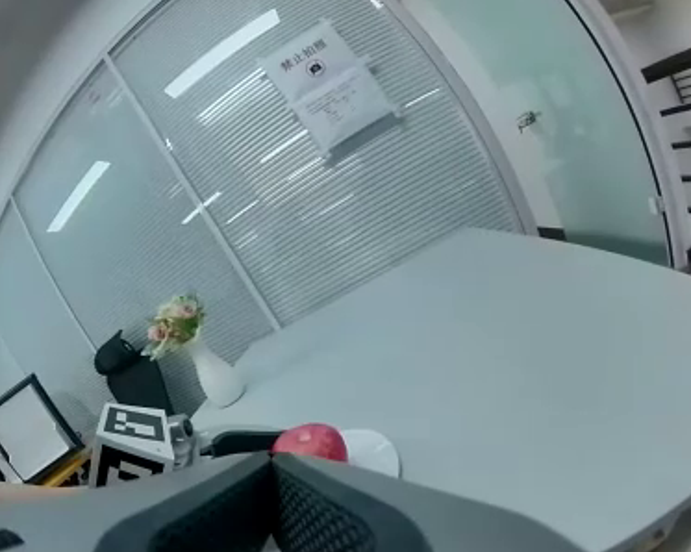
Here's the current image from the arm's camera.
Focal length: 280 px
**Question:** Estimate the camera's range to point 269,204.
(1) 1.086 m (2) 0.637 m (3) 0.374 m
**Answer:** 1

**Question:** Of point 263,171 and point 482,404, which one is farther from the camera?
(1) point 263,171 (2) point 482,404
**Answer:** 1

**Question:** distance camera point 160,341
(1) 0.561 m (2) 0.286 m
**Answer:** 1

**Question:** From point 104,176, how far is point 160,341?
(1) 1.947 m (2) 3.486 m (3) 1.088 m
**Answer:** 3

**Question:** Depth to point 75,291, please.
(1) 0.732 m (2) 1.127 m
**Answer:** 2

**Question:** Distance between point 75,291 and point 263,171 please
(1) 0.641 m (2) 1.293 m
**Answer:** 2

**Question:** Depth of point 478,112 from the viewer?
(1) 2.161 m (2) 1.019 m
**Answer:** 2

